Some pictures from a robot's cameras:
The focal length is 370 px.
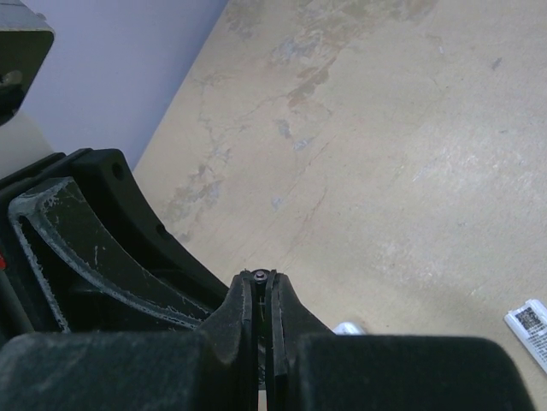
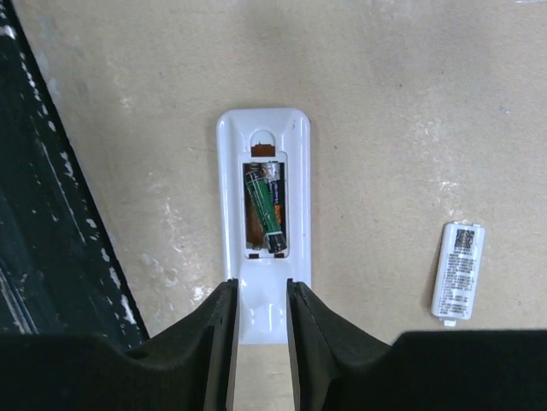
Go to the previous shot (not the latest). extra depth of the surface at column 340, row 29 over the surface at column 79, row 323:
30 cm
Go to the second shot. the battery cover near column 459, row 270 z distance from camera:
22 cm
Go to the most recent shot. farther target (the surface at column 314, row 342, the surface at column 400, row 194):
the surface at column 400, row 194
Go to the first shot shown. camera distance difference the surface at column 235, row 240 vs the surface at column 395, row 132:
8 cm
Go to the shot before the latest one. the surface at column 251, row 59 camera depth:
53 cm
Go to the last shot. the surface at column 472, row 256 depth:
22 cm
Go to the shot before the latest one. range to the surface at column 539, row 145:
26 cm
